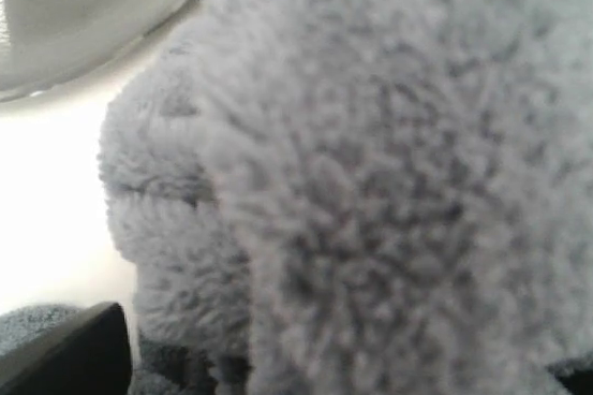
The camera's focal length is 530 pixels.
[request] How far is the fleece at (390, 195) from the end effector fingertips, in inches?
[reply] It's 2.4 in.
